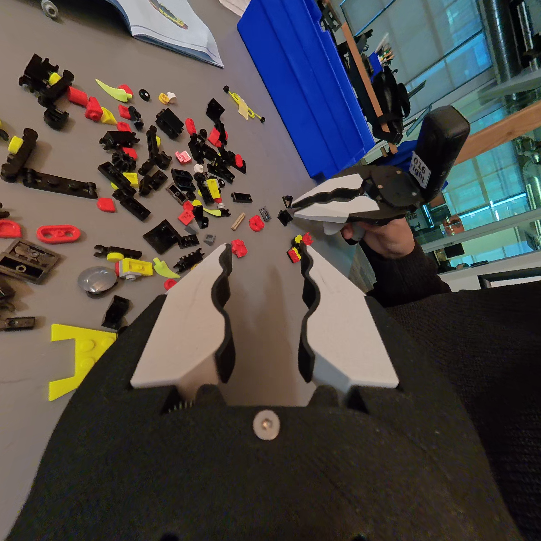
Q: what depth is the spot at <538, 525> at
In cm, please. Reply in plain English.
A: From the viewpoint of this photo, the spot at <538, 525> is 13.6 cm away.
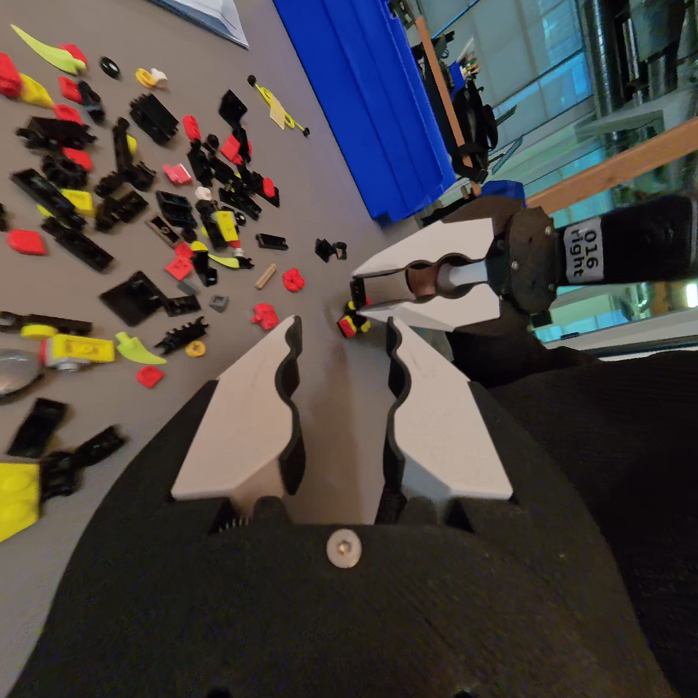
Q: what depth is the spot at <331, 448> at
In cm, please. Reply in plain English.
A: From the viewpoint of this photo, the spot at <331, 448> is 20.5 cm away.
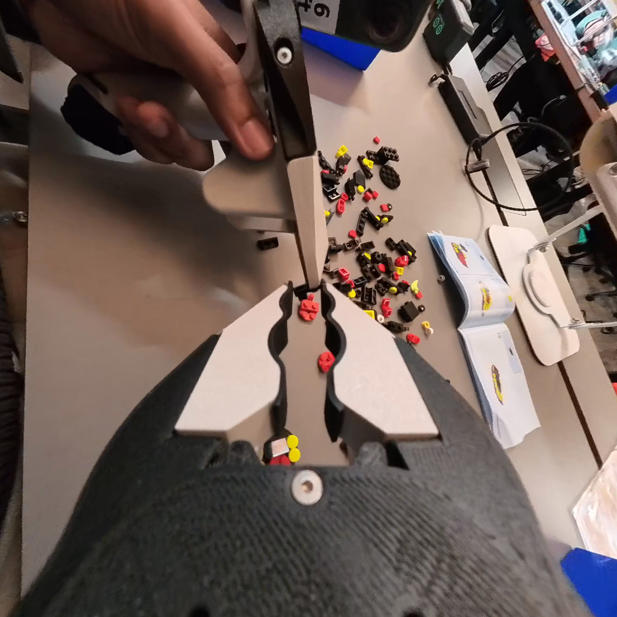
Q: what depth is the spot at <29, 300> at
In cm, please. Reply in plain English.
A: From the viewpoint of this photo, the spot at <29, 300> is 14.0 cm away.
